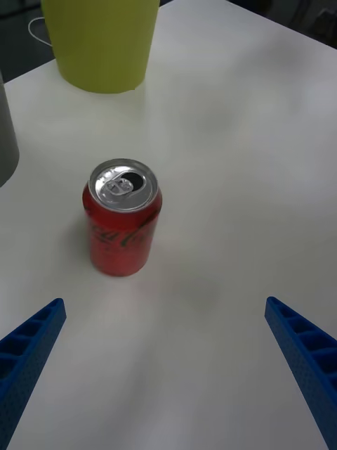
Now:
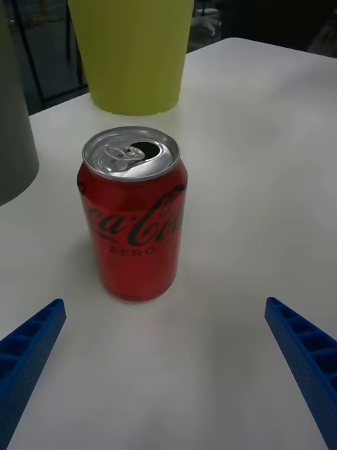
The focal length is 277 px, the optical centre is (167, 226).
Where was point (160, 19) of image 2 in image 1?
[130, 4]
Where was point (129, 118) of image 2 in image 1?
[98, 95]
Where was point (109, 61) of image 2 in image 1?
[78, 40]
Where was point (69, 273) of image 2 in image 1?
[64, 256]
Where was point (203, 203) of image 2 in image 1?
[168, 190]
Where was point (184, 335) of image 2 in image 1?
[156, 299]
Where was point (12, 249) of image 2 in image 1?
[12, 236]
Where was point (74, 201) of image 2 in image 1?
[58, 188]
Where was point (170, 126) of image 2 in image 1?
[138, 106]
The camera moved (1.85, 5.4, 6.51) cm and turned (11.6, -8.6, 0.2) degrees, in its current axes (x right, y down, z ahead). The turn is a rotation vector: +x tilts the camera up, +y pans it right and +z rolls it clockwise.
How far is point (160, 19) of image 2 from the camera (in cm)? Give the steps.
Match in image 1: (130, 4)
Lens distortion: small
Corrected for the turn = (130, 4) rotated by (-11.6, 8.6, -0.2) degrees = (173, 86)
Parallax in y = 86 - 19 = 67 px
Pixels from centre = 86 - 226 = -140 px
Depth = (focal length * move down - pixels from centre * move ahead) / parallax = (277 * 5.4 - (-140) * 6.51) / 67 = (1495.8 - (-911.4)) / 67 = 2407.2 / 67 = 35.9 cm
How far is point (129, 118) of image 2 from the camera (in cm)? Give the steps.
Match in image 1: (98, 95)
Lens distortion: small
Corrected for the turn = (98, 95) rotated by (-11.6, 8.6, -0.2) degrees = (144, 161)
Parallax in y = 161 - 118 = 43 px
Pixels from centre = 161 - 226 = -65 px
Depth = (focal length * move down - pixels from centre * move ahead) / parallax = (277 * 5.4 - (-65) * 6.51) / 43 = (1495.8 - (-423.15)) / 43 = 1918.95 / 43 = 44.6 cm
